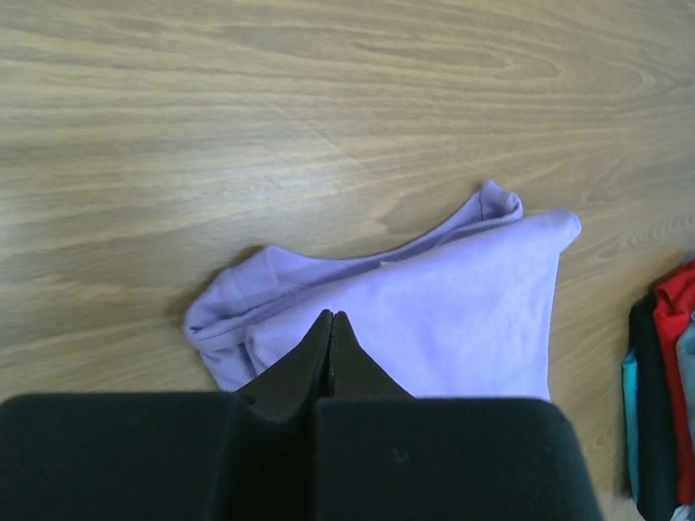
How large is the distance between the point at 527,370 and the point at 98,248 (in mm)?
316

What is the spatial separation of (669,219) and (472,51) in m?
0.382

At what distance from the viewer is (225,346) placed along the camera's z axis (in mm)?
199

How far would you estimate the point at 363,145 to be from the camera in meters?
0.239

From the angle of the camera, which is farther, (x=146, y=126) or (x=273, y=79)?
(x=273, y=79)

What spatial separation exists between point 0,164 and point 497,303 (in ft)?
0.925

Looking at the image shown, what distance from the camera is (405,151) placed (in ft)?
0.842

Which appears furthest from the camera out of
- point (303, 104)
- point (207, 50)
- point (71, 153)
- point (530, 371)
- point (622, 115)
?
point (622, 115)

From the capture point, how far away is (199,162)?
19.0cm

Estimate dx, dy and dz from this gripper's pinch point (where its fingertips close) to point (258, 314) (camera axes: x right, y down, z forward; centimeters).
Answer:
(-3.7, 0.5, 5.5)

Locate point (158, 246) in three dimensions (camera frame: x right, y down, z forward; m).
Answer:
(-0.084, -0.008, 0.184)

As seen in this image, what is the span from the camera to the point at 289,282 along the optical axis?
21.5 cm

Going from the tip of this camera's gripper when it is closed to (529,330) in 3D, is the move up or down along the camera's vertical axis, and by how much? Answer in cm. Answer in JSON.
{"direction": "down", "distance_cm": 3.2}

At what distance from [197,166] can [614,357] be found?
469mm

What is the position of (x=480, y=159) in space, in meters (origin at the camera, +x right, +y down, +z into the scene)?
(0.091, -0.075, 0.296)

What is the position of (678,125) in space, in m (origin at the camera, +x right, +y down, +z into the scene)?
(0.375, -0.161, 0.482)

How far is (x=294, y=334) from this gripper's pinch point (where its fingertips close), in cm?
5.4

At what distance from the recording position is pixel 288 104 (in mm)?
210

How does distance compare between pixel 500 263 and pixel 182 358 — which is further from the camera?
pixel 500 263

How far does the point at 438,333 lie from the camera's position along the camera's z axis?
10.72 inches

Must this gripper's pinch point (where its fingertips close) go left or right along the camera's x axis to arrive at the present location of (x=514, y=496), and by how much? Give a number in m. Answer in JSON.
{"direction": "right", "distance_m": 0.018}

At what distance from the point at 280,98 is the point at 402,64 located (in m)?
0.084

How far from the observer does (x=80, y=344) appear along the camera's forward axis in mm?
172

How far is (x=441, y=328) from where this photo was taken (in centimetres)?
27.3

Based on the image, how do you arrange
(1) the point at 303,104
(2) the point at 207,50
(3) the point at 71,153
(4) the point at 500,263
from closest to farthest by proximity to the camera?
(3) the point at 71,153, (2) the point at 207,50, (1) the point at 303,104, (4) the point at 500,263

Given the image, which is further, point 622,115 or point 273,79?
point 622,115

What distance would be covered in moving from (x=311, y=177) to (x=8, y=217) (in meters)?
0.128
